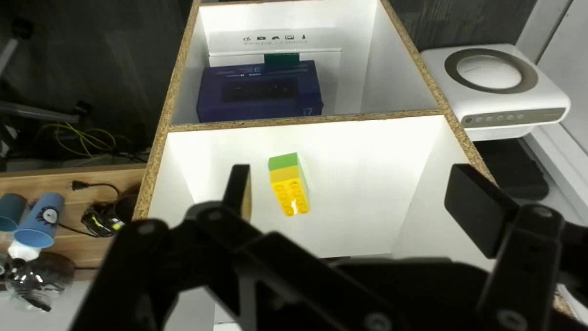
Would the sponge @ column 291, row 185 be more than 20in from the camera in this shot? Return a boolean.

False

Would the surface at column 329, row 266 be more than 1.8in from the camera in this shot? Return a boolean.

True

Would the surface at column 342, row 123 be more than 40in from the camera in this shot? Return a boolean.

False

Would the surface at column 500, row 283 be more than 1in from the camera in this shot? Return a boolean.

True

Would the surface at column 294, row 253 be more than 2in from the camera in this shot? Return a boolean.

True

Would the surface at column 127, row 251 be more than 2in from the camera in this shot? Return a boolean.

True

